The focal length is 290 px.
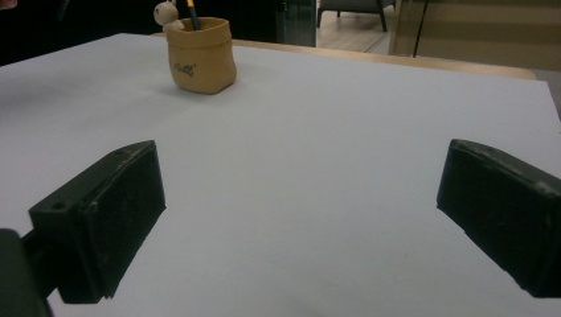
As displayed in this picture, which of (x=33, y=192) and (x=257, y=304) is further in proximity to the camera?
(x=33, y=192)

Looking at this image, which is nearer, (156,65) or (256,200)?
(256,200)

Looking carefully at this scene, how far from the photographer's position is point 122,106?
0.356 metres

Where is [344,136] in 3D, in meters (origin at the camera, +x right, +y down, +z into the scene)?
(0.061, -0.020, 0.270)

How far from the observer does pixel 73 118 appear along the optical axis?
1.118ft

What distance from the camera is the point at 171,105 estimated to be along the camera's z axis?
0.351 metres

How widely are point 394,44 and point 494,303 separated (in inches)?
62.69

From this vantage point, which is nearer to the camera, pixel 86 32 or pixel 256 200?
pixel 256 200

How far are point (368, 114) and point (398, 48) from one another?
1.406 meters

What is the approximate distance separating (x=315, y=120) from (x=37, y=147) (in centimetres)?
28.6

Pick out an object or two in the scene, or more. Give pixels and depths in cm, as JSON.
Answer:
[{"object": "pot", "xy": [200, 54], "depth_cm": 33.6}]

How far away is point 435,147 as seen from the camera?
0.246 metres

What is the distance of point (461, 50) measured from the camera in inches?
52.04

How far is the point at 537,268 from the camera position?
62 millimetres

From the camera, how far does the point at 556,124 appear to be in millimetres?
261

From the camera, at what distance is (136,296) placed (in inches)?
6.25

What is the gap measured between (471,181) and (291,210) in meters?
0.134

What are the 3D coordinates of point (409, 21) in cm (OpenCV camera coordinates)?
(62.6, -66.1, 138.2)
